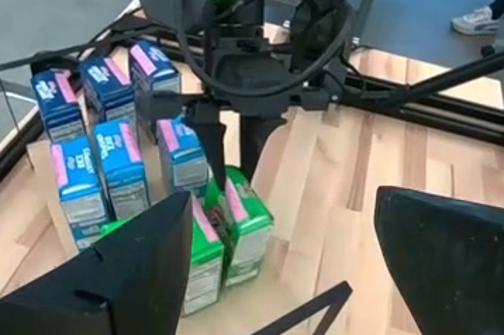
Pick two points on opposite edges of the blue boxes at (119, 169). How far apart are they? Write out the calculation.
Actual size ≈ 4.1 cm
Edge pixels: (103, 173), (143, 164)
Size in the image = √((143 - 103)² + (173 - 164)²) = 41 px
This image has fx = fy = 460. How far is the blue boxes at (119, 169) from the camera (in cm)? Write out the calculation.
Distance = focal length × actual size / size in the image = 460 × 4.1 / 41 = 46.0 cm
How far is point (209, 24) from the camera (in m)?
0.357
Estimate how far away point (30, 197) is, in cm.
63.2
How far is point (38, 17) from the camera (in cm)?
233.3
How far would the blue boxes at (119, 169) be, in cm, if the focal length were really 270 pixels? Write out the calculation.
Distance = focal length × actual size / size in the image = 270 × 4.1 / 41 = 27.0 cm
